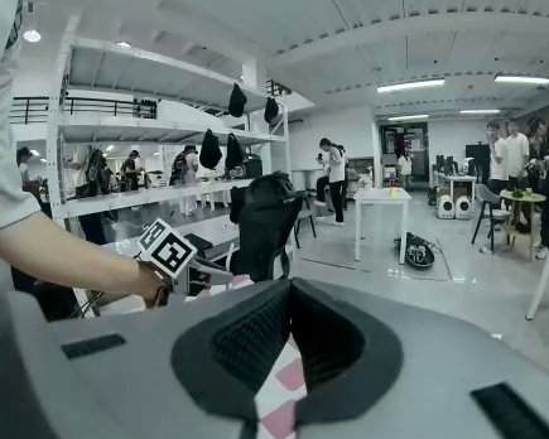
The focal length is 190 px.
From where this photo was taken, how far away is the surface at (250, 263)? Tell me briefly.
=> Depth: 109 cm.
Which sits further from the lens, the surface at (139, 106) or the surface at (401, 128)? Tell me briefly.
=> Probably the surface at (139, 106).
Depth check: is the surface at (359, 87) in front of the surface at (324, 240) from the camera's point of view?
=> no
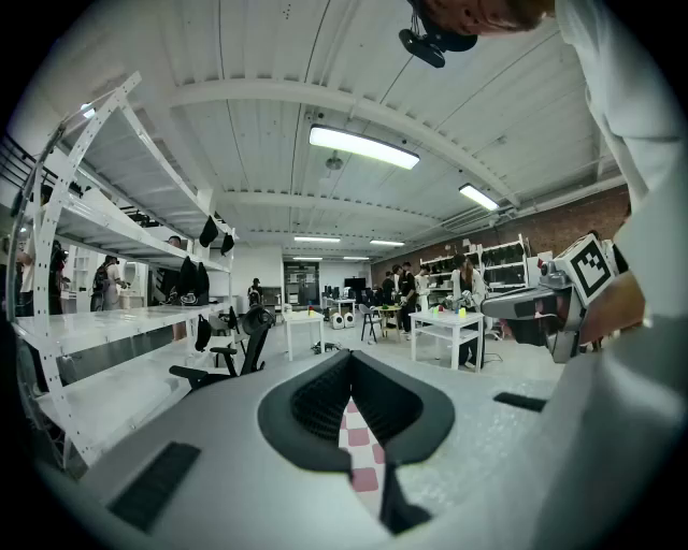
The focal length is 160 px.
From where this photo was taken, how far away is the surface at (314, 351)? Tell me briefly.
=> Depth: 267 cm.
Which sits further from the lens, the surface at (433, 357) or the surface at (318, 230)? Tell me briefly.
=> Probably the surface at (318, 230).
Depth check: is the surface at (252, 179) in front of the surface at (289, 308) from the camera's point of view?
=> yes
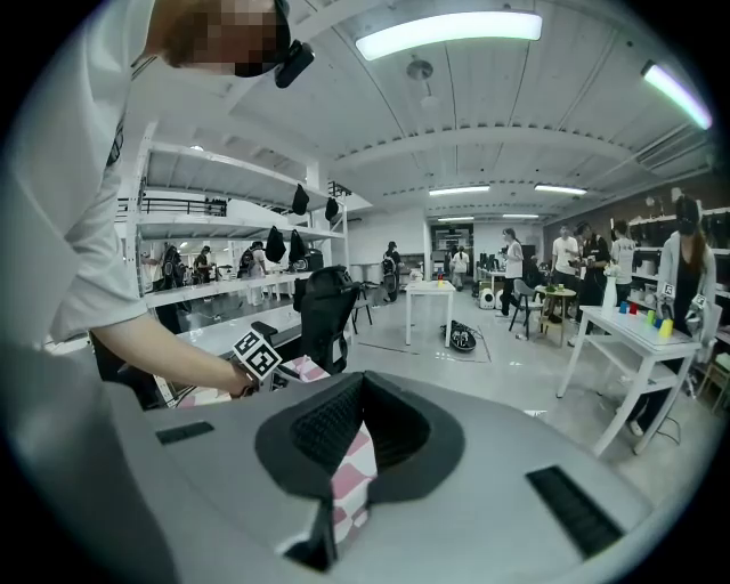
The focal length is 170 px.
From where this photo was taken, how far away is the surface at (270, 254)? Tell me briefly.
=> Depth: 118 cm.
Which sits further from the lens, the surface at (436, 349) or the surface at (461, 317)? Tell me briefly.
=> Probably the surface at (461, 317).
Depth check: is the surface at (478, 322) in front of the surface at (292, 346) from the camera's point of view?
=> no
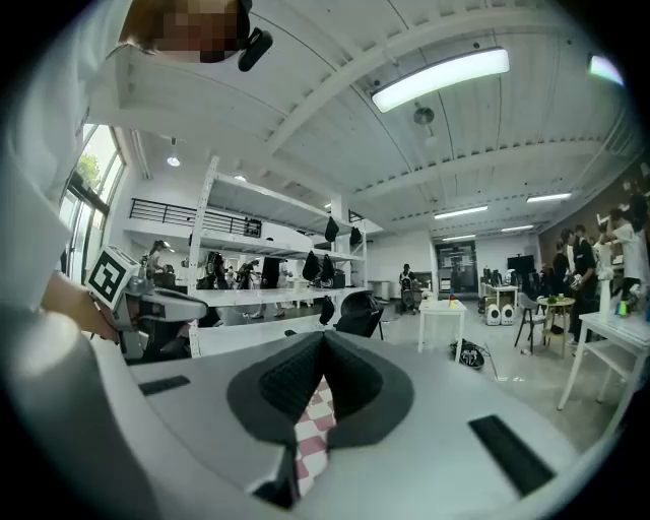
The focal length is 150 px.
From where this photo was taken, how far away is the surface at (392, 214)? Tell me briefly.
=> Depth: 393 cm.
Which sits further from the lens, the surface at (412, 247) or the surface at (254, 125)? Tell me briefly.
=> Probably the surface at (412, 247).
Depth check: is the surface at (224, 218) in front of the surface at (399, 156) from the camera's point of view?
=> no
